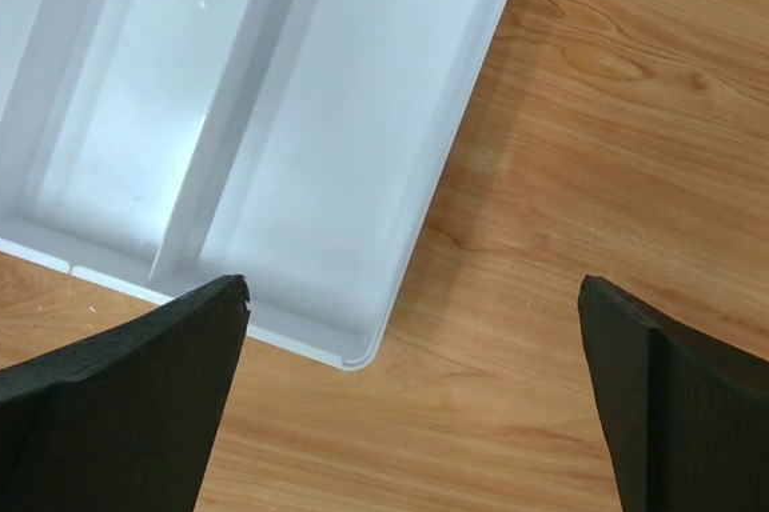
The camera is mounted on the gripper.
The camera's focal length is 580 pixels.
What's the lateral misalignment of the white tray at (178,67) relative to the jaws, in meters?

left by 0.118

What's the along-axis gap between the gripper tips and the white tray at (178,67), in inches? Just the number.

5.9

